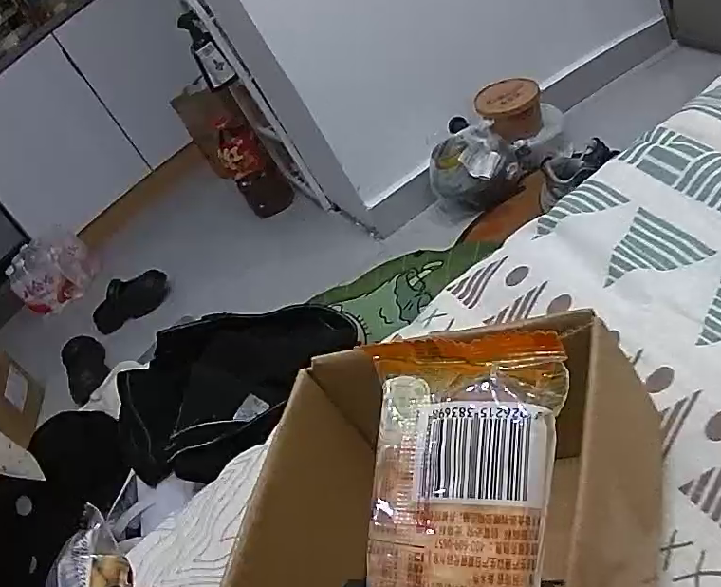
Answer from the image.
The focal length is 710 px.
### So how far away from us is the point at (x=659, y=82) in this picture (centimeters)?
About 148.0 cm from the camera.

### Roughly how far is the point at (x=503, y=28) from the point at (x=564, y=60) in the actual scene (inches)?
It's about 7.2 in.

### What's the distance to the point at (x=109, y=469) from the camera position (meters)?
About 1.213 m.

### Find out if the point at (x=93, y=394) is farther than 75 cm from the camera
Yes

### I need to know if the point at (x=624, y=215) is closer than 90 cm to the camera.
Yes

